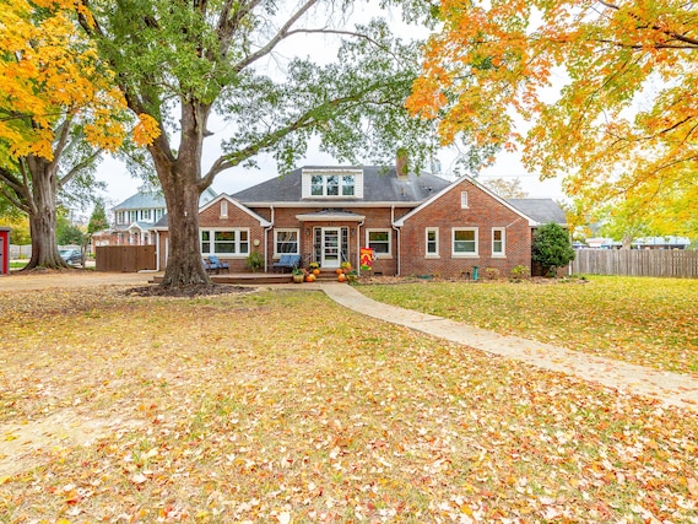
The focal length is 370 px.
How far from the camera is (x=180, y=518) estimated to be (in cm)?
226

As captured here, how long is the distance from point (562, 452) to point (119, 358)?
5600 millimetres

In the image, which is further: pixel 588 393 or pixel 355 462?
pixel 588 393

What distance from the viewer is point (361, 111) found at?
40.7 feet

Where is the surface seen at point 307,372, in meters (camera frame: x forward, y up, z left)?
(4.76, -1.42, 0.54)

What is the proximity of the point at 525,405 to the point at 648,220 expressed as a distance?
2567 centimetres

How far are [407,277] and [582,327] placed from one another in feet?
37.1

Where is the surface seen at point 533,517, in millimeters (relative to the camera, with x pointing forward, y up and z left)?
(2285, -1566, -1129)

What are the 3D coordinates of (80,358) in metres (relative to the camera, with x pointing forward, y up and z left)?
(5.38, -1.41, 3.92)

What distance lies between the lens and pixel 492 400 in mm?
3923

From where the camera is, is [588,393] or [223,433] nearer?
[223,433]

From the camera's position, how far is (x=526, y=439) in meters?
3.15

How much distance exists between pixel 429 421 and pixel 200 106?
12.3 m

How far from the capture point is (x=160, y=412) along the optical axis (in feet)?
12.0

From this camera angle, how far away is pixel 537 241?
65.4 feet

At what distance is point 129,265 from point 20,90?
866 inches

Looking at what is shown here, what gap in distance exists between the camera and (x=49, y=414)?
3637 millimetres

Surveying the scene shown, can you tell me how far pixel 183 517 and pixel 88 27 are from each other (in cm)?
1200

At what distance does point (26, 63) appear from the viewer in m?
6.31

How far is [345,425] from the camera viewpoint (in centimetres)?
338

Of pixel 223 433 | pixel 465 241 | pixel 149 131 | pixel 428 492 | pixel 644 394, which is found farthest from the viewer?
pixel 465 241

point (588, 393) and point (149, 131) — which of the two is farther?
point (149, 131)

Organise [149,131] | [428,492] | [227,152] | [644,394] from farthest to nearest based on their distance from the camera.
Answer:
[227,152] → [149,131] → [644,394] → [428,492]
